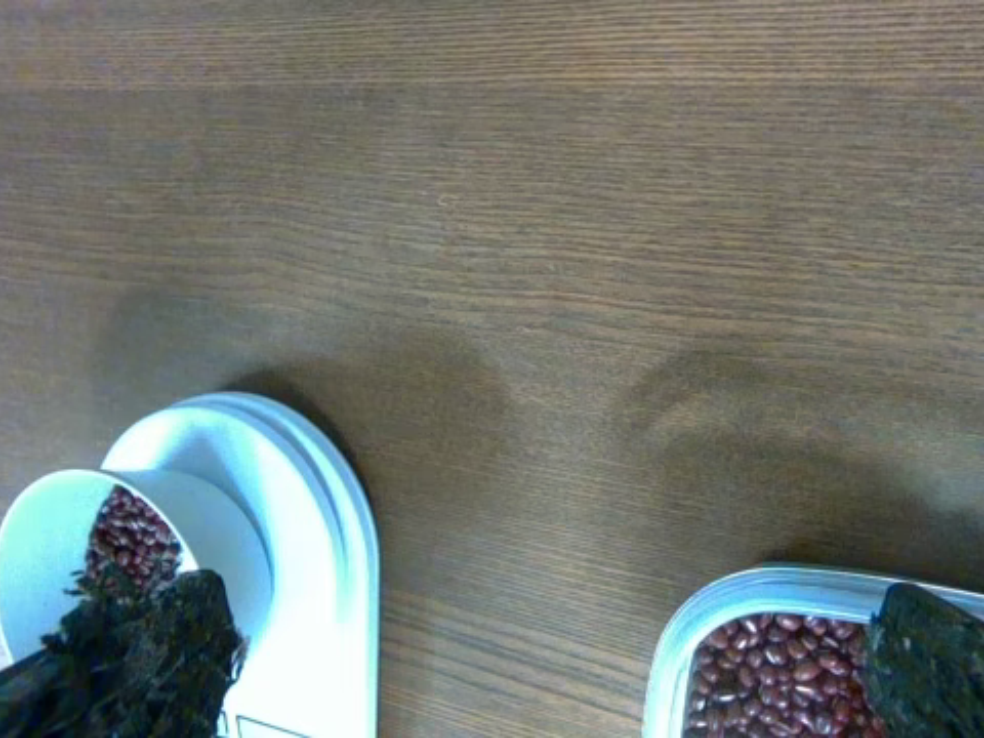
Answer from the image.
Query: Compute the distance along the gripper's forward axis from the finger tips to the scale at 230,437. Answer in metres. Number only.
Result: 0.184
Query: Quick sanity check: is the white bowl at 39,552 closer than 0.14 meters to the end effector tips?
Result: No
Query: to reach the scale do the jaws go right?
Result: No
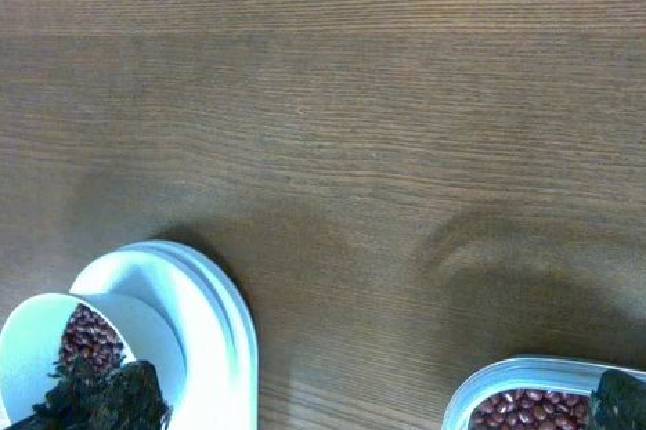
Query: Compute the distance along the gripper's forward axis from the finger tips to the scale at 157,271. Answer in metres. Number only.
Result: 0.183
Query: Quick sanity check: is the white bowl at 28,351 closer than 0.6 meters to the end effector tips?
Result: Yes
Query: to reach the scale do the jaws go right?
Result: No
